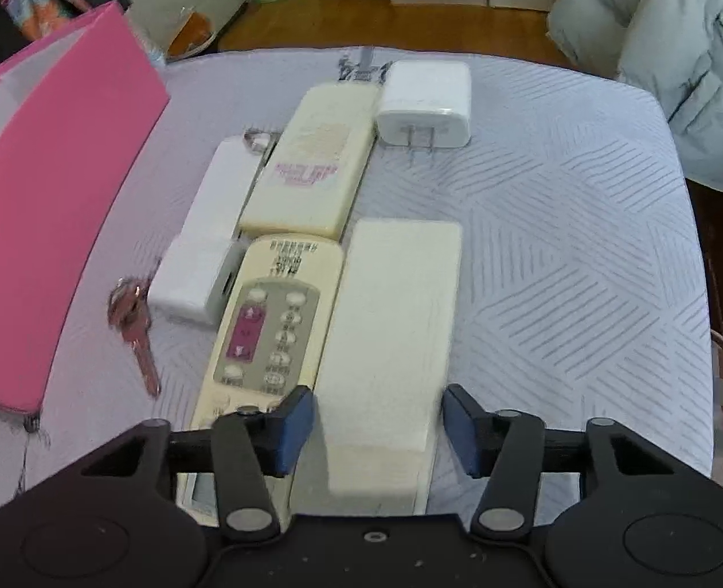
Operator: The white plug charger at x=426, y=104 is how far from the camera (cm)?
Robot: 21.5 cm
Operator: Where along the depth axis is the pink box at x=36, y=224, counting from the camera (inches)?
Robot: 7.9 in
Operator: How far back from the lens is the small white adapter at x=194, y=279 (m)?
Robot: 0.196 m
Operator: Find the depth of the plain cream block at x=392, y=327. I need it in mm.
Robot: 173 mm
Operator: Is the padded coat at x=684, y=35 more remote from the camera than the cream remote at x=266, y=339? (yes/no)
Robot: yes
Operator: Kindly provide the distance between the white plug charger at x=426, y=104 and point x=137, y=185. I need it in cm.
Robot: 20.6 cm
